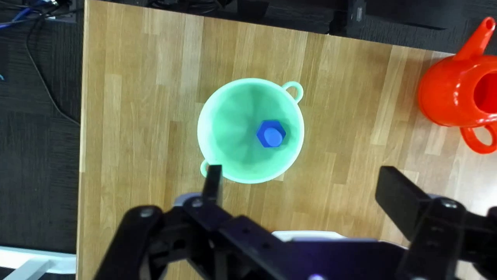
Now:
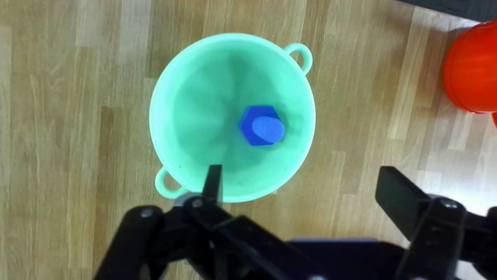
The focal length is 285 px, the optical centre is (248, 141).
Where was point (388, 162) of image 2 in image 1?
[371, 162]
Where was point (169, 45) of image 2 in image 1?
[211, 81]
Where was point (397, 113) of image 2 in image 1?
[378, 125]
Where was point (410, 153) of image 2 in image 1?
[390, 156]
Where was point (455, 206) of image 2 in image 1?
on the gripper
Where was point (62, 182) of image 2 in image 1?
[147, 166]
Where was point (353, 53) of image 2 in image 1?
[341, 82]
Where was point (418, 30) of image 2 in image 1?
[396, 62]
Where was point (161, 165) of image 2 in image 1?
[204, 158]
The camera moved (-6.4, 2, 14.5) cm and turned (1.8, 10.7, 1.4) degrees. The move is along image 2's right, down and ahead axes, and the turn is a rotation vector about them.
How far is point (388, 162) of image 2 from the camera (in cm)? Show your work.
In image 1: (371, 162)
Lens distortion: small
Without the rotation = (371, 162) rotated by (-1.8, -10.7, -1.4) degrees = (313, 167)
Disparity in x = 313 - 388 = -75 px
Pixels from centre = 313 - 248 = 65 px
Depth = (focal length * move right - pixels from centre * move ahead) / disparity = (285 * (-6.4) - 65 * 14.5) / (-75) = (-1824 - 942.5) / (-75) = -2766.5 / (-75) = 36.9 cm
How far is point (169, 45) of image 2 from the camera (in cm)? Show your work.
In image 1: (211, 81)
Lens distortion: small
Without the rotation = (211, 81) rotated by (-1.8, -10.7, -1.4) degrees = (154, 90)
Disparity in y = 90 - 45 = 45 px
Pixels from centre = 90 - 141 = -51 px
Depth = (focal length * move down - pixels from centre * move ahead) / disparity = (285 * 2 - (-51) * 14.5) / 45 = (570 - (-739.5)) / 45 = 1309.5 / 45 = 29.1 cm
